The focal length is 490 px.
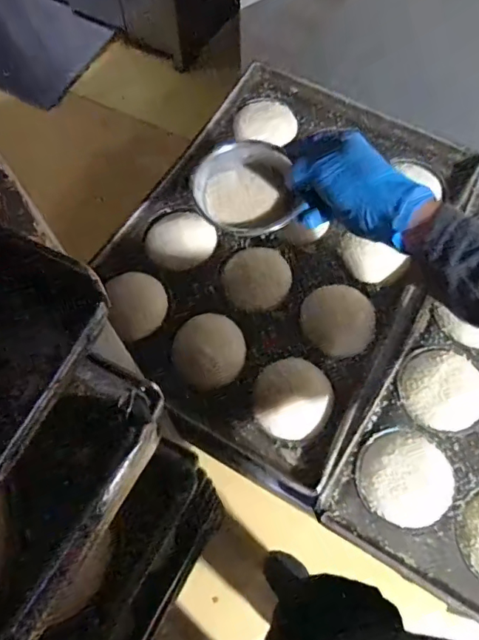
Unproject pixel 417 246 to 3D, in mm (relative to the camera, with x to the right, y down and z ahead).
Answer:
(150, -63, 412)

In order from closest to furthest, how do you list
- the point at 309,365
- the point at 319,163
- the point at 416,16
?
the point at 319,163, the point at 309,365, the point at 416,16

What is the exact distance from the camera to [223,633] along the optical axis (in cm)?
119.8

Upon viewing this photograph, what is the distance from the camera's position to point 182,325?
61.0 cm

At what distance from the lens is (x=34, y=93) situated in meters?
2.052

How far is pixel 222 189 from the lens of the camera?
506 mm

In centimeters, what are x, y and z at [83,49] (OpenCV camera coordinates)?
(-62.4, -107.6, 192.8)

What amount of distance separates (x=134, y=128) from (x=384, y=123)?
123.2cm

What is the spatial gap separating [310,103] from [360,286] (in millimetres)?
321

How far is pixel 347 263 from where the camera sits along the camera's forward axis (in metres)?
0.646

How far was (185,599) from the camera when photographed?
120.0cm

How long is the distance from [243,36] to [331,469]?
124.0 centimetres

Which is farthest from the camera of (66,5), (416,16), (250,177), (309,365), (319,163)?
(66,5)

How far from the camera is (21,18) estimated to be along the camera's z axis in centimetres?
187.5

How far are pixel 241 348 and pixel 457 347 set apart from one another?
0.264 metres

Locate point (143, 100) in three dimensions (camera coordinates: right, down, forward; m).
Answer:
(-0.405, -0.930, 2.051)

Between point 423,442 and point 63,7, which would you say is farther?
point 63,7

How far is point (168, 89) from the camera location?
1982 millimetres

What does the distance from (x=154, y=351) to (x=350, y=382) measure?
0.236 m

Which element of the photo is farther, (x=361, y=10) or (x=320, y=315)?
(x=361, y=10)

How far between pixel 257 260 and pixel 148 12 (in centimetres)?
161.9

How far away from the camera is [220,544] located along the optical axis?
124.9 centimetres

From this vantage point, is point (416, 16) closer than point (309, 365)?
No
